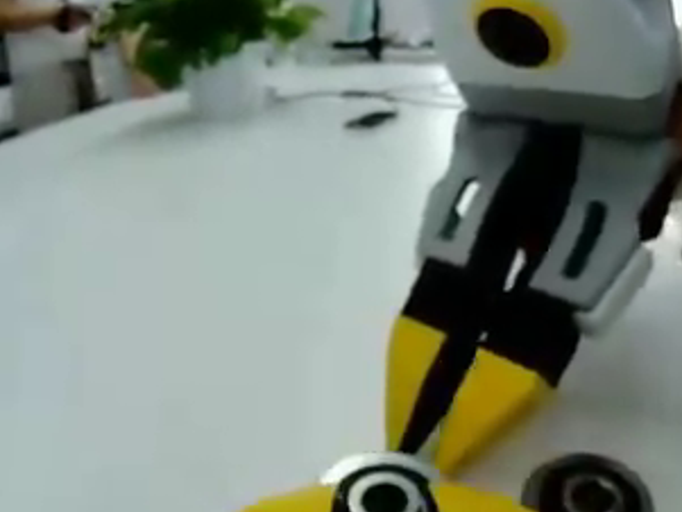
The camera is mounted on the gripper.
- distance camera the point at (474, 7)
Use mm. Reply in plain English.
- From the lens, the point at (474, 7) is about 117 mm away.
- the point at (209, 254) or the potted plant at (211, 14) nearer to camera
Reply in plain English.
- For the point at (209, 254) versus the potted plant at (211, 14), closer to the camera is the point at (209, 254).
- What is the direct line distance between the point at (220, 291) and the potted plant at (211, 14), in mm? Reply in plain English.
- The actual distance between the point at (220, 291) and the potted plant at (211, 14) is close to 577 mm.
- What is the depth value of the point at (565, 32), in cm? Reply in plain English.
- The camera sees the point at (565, 32) at a depth of 10.8 cm.
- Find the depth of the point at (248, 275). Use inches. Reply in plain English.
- The point at (248, 275) has a depth from the camera of 11.0 in.
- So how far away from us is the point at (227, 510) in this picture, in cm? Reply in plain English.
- In camera coordinates, the point at (227, 510) has a depth of 13.7 cm.
